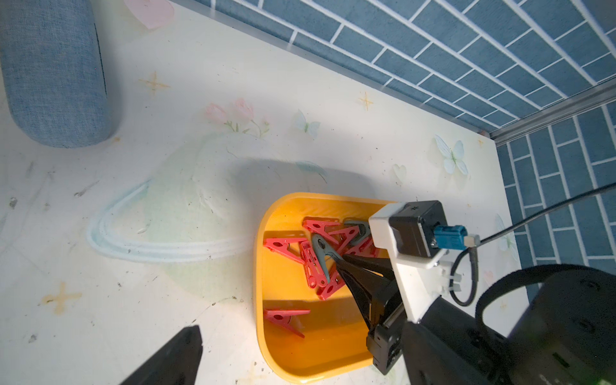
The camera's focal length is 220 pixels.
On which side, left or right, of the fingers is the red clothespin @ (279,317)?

left

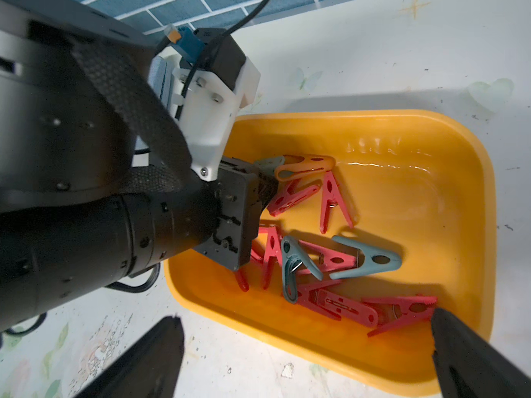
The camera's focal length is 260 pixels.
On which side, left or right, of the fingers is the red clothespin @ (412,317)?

right

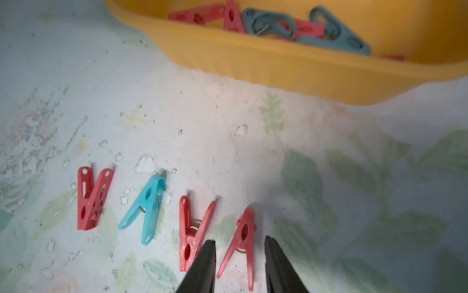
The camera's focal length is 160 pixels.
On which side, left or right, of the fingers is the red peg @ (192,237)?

left

